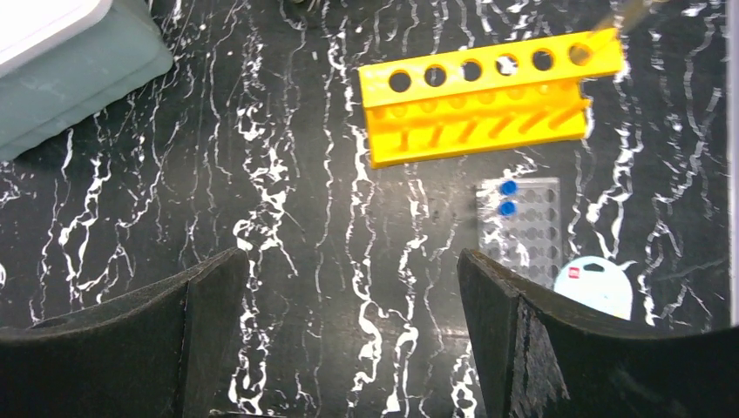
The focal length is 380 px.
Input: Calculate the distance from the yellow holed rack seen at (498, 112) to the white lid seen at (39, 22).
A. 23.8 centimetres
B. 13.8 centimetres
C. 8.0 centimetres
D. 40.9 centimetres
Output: D.
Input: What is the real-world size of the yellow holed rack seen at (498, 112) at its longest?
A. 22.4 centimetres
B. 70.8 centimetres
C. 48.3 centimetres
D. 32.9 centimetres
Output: A.
